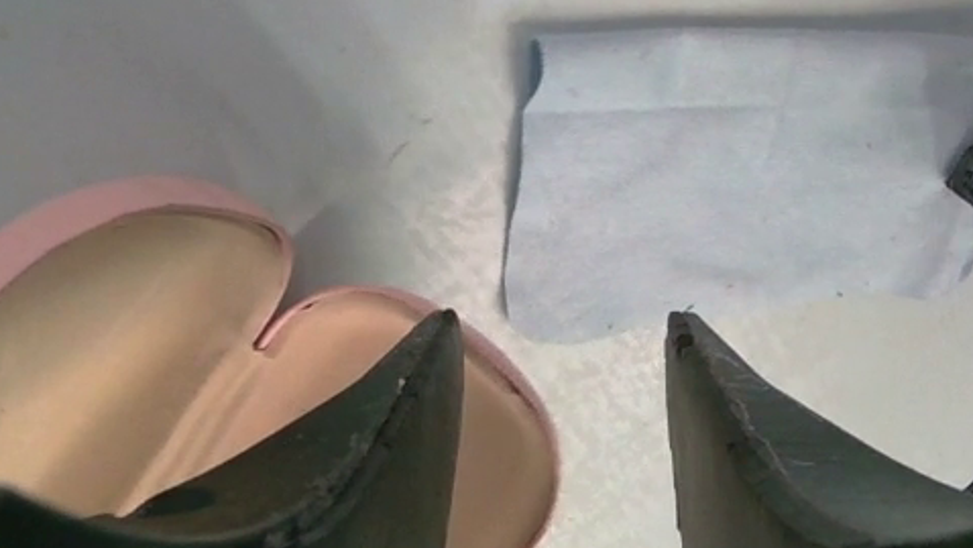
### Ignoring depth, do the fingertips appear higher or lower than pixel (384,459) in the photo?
Higher.

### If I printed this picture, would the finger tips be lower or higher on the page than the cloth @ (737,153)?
Lower.

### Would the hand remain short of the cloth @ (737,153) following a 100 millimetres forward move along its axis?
No.

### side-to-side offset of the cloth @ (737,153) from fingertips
4.0 centimetres right.

